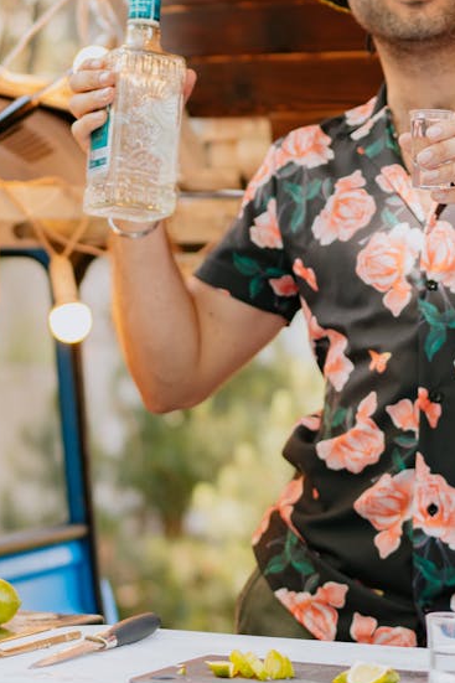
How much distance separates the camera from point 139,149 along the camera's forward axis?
263 centimetres

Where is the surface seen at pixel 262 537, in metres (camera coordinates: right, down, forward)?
(0.06, 0.35, 3.14)

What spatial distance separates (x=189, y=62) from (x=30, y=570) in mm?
1603

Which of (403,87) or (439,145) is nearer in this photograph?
(439,145)

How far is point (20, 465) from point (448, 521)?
4.37m

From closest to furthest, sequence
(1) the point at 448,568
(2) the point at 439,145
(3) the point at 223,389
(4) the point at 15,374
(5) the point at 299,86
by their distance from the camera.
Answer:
(2) the point at 439,145
(1) the point at 448,568
(5) the point at 299,86
(4) the point at 15,374
(3) the point at 223,389

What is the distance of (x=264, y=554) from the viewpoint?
10.2ft

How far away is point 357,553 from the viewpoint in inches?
115

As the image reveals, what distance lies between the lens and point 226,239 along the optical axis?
331cm

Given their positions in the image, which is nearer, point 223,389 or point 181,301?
point 181,301

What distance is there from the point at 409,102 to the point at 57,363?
261 cm

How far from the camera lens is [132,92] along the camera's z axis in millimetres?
2577

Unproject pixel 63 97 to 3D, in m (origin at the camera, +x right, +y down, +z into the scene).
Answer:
(-0.41, -0.61, 4.41)

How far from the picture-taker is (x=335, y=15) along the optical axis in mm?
4302

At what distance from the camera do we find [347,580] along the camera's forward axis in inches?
115

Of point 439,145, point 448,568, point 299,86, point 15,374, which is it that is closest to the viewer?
point 439,145

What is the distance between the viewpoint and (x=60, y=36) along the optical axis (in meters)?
14.0

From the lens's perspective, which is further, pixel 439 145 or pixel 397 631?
pixel 397 631

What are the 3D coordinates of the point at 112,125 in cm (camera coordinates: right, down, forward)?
(-17, -31, 251)

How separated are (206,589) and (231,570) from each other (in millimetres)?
297

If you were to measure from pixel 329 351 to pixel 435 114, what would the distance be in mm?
819

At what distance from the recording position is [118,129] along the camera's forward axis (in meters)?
2.55

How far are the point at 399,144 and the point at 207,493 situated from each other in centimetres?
1051
